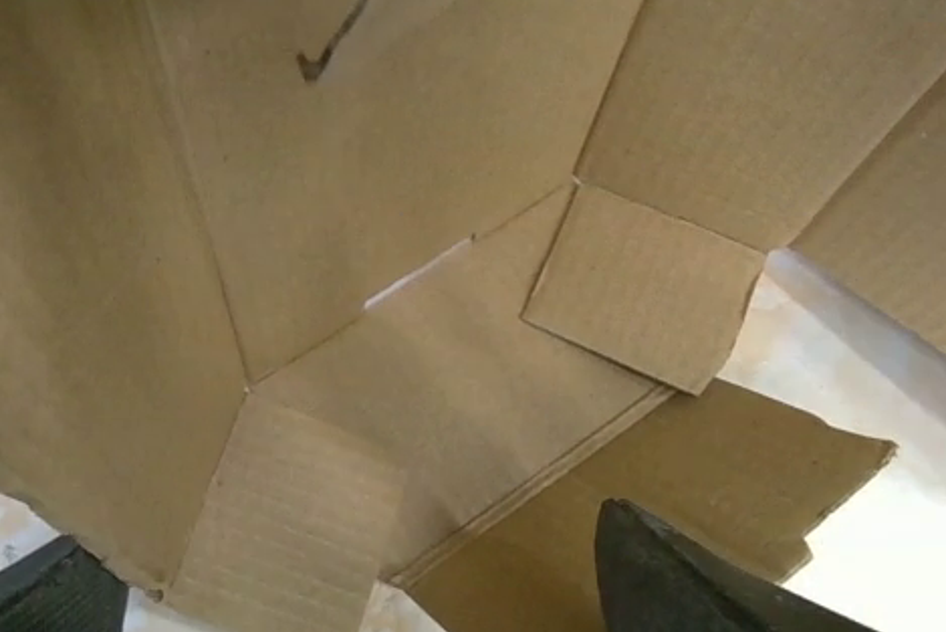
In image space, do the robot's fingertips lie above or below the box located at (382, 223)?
Below.

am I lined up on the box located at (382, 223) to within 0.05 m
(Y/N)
Y.

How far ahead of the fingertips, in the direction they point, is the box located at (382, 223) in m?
0.047

